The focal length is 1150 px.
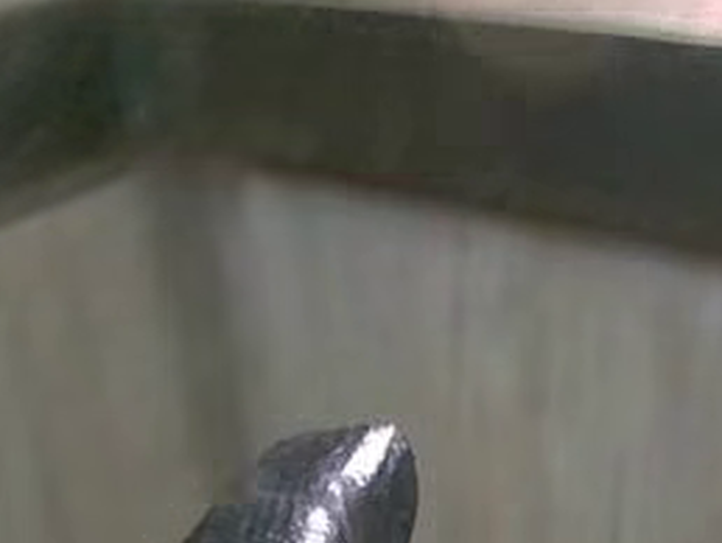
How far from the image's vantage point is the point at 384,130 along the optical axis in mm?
493

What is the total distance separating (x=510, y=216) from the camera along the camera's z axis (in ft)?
1.596

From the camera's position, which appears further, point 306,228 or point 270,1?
point 306,228

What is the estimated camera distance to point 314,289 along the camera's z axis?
1.899 feet

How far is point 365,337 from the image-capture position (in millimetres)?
574

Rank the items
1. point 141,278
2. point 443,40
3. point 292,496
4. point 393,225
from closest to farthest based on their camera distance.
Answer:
point 292,496 → point 443,40 → point 393,225 → point 141,278

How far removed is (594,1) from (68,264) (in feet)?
0.890

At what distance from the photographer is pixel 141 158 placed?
0.578 m

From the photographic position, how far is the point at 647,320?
47.2 cm

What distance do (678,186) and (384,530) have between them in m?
0.357

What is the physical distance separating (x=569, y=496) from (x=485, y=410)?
0.059 metres

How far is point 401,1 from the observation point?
472mm

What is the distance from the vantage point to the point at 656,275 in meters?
0.459

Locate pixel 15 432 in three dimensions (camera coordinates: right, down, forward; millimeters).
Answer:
(-158, 75, 549)

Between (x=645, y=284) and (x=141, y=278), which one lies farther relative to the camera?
(x=141, y=278)

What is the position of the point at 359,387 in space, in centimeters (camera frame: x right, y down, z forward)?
(0.0, 6.0, 59.2)

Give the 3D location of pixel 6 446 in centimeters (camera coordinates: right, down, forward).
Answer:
(-16.1, 8.1, 54.6)

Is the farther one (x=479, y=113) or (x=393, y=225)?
(x=393, y=225)

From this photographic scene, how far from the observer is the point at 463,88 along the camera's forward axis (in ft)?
1.513

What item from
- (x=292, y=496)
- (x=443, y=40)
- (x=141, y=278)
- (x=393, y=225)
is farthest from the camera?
(x=141, y=278)

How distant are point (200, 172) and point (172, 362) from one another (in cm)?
11.0

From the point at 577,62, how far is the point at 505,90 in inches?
1.35

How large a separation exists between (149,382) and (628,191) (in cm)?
29.0
